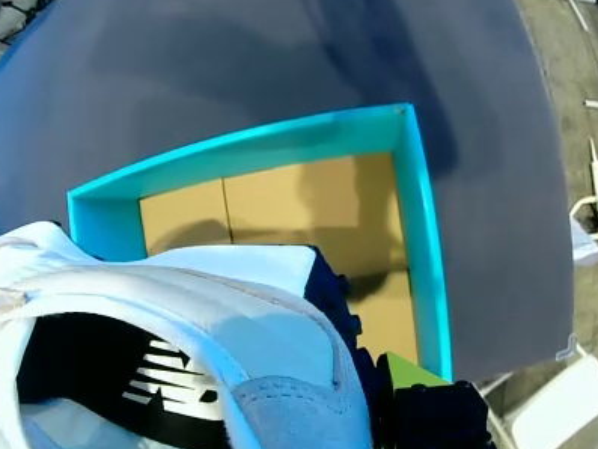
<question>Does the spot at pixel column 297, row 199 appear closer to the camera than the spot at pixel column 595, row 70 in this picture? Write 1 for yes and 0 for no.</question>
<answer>1</answer>
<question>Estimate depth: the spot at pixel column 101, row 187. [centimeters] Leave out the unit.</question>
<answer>30.1</answer>
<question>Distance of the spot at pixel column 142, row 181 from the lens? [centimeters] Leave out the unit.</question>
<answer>32.5</answer>
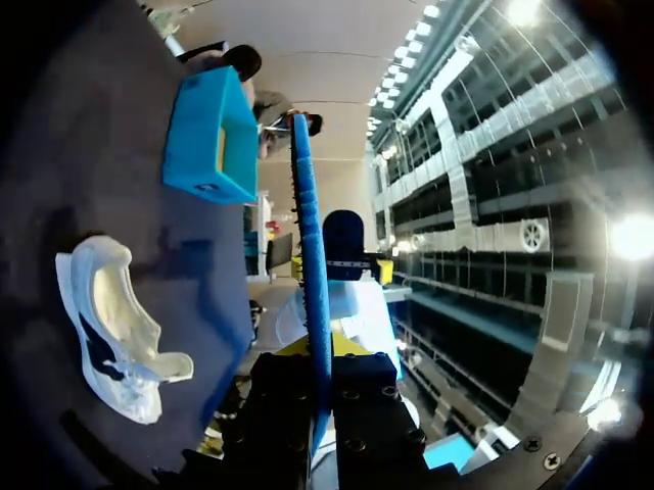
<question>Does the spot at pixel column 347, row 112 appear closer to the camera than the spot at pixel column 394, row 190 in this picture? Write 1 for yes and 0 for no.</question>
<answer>1</answer>
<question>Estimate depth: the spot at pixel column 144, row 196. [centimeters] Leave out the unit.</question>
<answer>29.3</answer>
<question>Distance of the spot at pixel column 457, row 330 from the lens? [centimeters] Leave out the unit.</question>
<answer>487.1</answer>
